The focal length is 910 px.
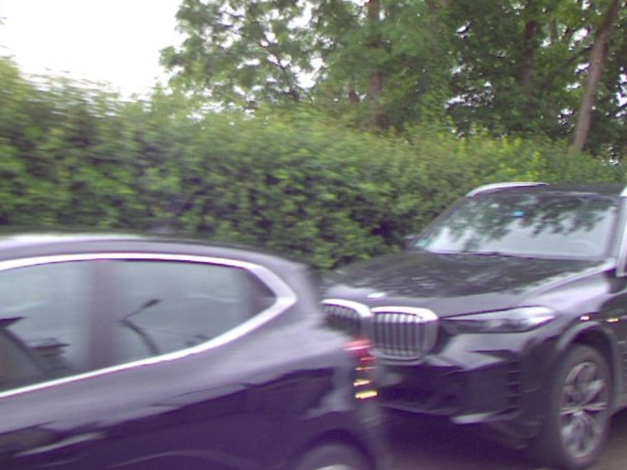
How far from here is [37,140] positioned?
23.7 feet

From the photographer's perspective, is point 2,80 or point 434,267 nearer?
point 434,267

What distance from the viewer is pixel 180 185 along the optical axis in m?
8.43

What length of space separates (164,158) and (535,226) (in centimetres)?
332

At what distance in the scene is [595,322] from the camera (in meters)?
5.81

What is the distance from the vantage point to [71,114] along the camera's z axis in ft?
25.1

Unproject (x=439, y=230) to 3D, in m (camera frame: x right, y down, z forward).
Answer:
(0.98, -0.04, 7.60)

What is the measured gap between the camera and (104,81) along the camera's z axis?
29.1ft

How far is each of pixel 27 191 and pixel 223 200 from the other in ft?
7.16

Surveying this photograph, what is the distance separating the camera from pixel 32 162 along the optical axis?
719cm

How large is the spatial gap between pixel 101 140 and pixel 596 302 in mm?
4194

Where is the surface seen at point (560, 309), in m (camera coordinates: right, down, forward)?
(1.40, 0.41, 5.57)

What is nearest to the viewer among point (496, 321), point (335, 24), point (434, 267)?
point (496, 321)

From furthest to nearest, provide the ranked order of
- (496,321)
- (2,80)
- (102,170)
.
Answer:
(102,170) → (2,80) → (496,321)

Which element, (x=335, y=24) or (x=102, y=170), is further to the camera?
(x=335, y=24)

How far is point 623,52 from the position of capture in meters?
18.3

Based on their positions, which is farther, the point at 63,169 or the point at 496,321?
the point at 63,169

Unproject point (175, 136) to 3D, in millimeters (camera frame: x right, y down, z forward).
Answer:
(-1302, -891, 8378)

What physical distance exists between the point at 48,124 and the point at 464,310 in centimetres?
378

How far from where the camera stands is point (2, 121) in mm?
6963

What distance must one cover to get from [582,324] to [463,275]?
71 centimetres

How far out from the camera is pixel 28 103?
7408 mm

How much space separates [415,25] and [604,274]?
11039 mm
